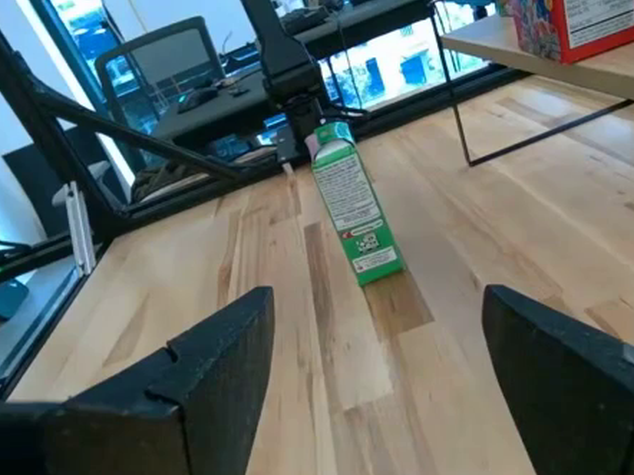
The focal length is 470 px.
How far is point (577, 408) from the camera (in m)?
0.070
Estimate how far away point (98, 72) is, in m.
1.735
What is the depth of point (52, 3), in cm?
333.6
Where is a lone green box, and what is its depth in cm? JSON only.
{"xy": [353, 224], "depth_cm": 37.5}
